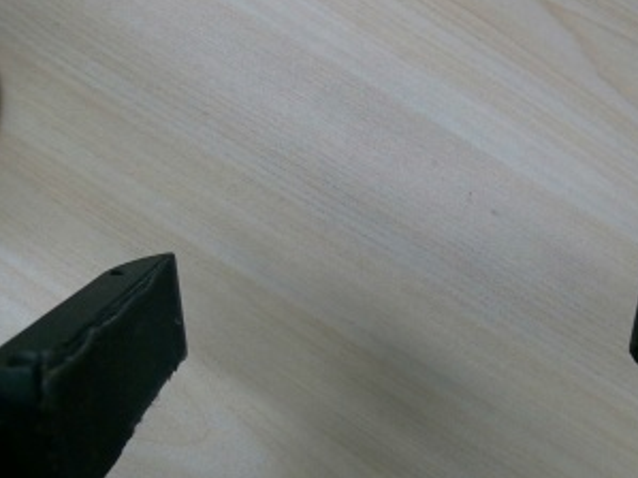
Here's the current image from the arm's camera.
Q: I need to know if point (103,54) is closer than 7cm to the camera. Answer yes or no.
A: no
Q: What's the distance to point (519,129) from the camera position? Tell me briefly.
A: Judging by eye, point (519,129) is 16.3cm from the camera.
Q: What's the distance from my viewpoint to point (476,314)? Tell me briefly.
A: Point (476,314) appears at a camera distance of 15.0cm.
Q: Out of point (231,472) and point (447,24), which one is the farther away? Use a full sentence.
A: Comparing how far point (231,472) and point (447,24) are from the camera, the farther is point (447,24).
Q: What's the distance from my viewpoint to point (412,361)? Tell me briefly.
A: Point (412,361) has a depth from the camera of 14.7cm.
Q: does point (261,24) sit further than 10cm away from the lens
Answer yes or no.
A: yes
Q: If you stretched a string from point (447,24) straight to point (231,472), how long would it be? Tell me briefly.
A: From point (447,24) to point (231,472) it is 17.2cm.
